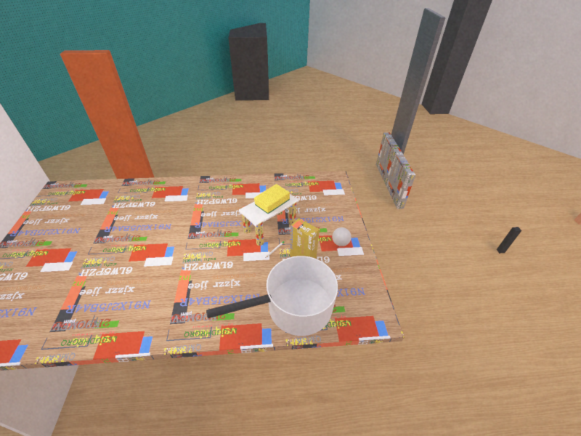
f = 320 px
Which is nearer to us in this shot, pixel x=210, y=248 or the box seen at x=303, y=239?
box seen at x=303, y=239

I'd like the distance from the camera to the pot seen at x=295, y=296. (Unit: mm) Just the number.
985

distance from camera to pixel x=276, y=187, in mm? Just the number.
1139

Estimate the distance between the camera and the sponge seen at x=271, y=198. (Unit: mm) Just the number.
1095

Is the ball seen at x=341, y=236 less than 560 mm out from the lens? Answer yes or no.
No

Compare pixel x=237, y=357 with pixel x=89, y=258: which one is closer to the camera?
pixel x=89, y=258

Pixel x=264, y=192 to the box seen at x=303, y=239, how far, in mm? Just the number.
262

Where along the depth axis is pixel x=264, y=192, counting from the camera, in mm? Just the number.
1120

